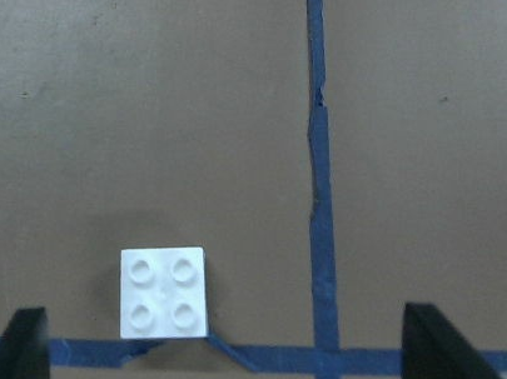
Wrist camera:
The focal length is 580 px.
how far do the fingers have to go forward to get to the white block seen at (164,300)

54 mm

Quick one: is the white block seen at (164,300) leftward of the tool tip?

yes

